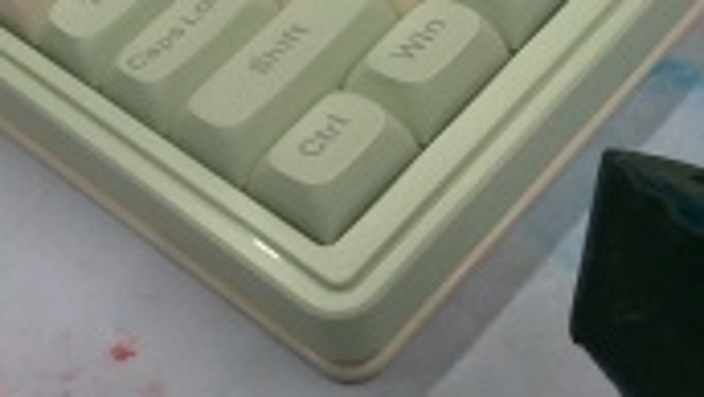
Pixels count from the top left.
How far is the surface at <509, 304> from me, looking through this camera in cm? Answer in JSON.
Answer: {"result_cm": 15.1}
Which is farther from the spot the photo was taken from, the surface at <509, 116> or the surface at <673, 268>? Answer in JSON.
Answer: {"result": "surface at <509, 116>"}
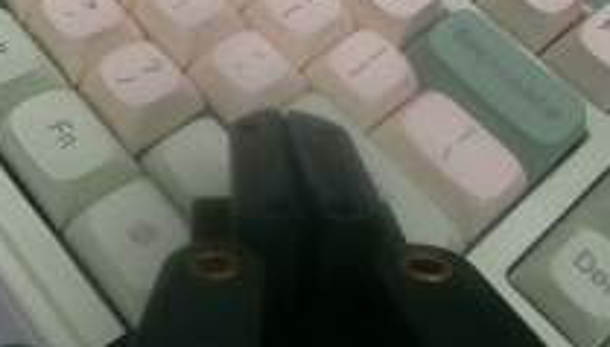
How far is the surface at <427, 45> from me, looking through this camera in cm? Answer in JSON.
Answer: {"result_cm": 13.0}
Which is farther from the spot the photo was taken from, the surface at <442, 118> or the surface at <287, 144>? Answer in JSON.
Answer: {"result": "surface at <442, 118>"}
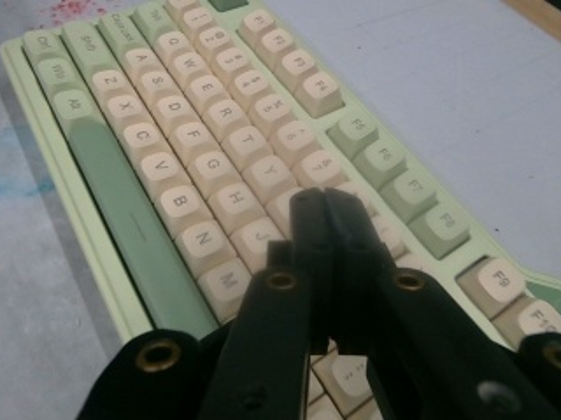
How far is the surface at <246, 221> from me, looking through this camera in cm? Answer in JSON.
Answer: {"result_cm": 14.7}
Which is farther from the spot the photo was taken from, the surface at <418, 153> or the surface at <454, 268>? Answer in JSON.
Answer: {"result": "surface at <418, 153>"}
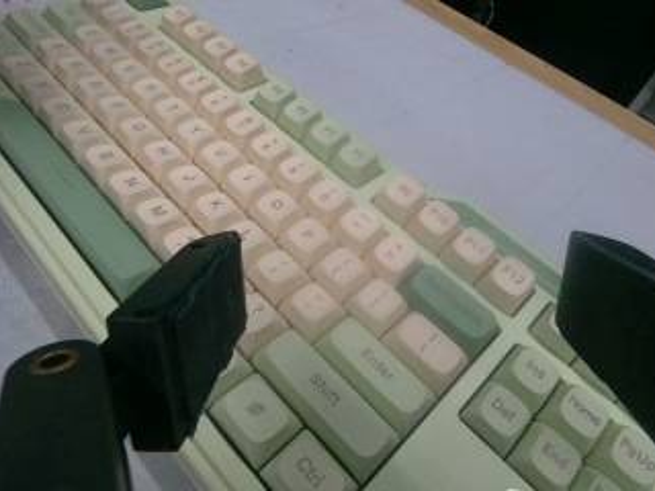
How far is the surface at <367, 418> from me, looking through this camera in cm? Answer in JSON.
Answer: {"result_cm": 13.1}
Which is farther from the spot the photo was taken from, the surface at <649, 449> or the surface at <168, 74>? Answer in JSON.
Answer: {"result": "surface at <168, 74>"}
